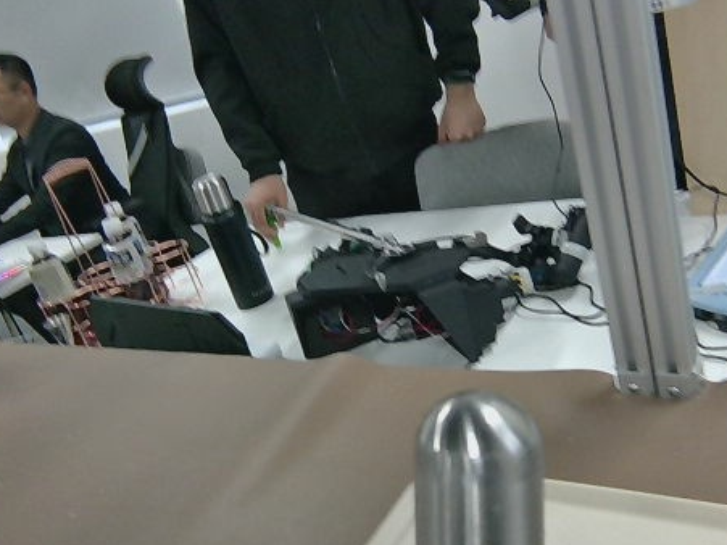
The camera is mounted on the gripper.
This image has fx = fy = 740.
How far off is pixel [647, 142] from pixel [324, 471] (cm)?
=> Around 38.9 centimetres.
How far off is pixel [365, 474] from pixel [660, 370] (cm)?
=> Around 26.3 centimetres.
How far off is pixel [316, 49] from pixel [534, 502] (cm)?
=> Around 143.5 centimetres.
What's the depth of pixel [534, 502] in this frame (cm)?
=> Its depth is about 10.9 centimetres.
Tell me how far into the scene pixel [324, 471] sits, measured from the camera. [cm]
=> 66.6 centimetres, roughly.
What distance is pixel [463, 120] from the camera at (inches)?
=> Roughly 56.6 inches.
